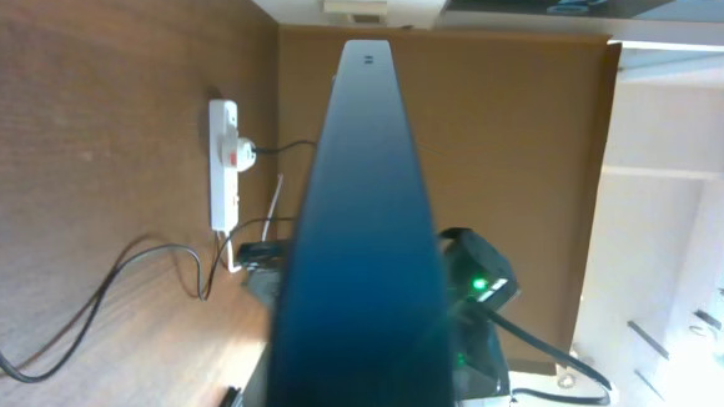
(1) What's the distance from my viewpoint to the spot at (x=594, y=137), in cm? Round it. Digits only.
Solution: 95
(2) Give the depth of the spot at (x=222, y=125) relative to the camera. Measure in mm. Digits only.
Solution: 624
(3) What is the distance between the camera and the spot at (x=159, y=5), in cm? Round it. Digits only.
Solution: 47
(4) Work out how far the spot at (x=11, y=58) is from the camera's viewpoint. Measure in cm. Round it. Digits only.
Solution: 29
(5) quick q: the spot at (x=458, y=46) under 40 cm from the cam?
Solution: no
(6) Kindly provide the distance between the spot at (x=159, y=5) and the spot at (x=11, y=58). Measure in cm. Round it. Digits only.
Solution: 22
